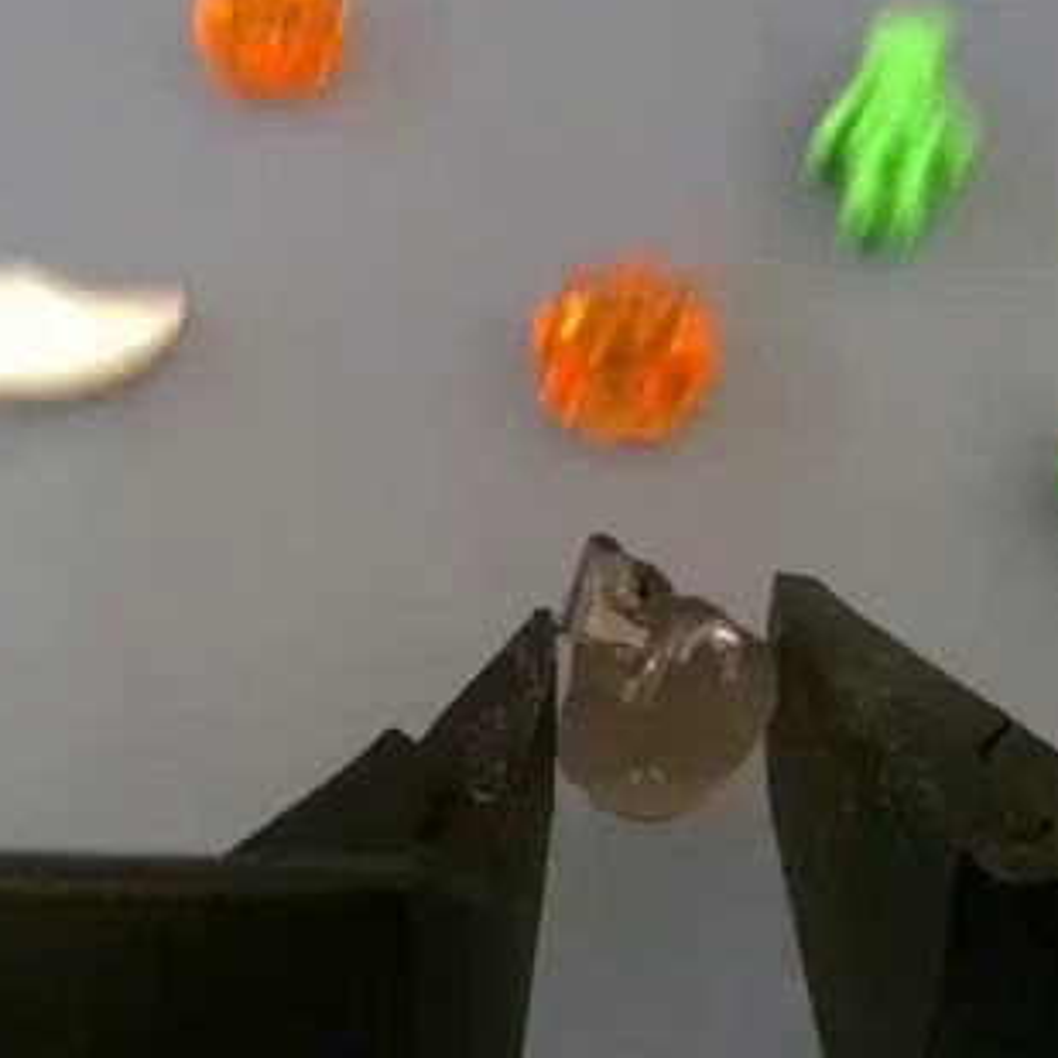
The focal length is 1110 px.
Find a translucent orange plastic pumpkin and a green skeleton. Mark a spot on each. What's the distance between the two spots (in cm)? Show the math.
Translucent orange plastic pumpkin: pixel (624, 333), depth ~ 14.1 cm
Green skeleton: pixel (898, 131), depth ~ 15.0 cm
Gap across the image ~ 4.8 cm
Depth gap = 15.0 - 14.1 = 0.9 cm
Straight-line distance = sqrt(gap across the image**2 + depth gap**2) = sqrt(4.8**2 + 0.9**2) = 4.9 cm
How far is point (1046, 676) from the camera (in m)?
0.126
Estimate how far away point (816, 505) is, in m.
0.138
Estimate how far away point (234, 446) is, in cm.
14.8
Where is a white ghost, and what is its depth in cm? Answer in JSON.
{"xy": [46, 337], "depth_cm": 14.8}
